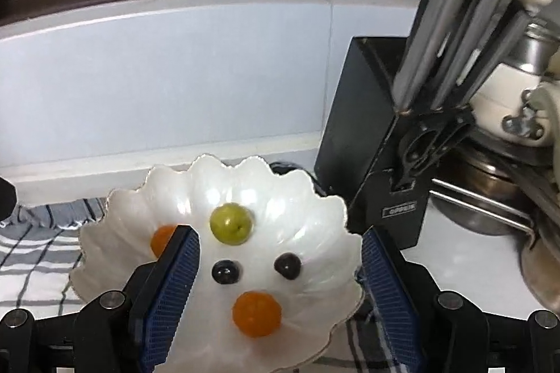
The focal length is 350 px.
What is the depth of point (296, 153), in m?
0.50
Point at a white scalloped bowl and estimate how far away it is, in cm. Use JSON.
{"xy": [292, 219], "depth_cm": 39.8}
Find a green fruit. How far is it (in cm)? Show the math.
Pixel: (229, 222)
Edge pixels: (211, 213), (250, 233)
Apparent size = sqrt((250 - 211)**2 + (233 - 213)**2) = 44 px
Physical size ~ 4.8 cm
Depth = focal length * physical size / apparent size = 350 * 4.8 / 44 = 38.2 cm
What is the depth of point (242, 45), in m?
0.42
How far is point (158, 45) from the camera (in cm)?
39.2
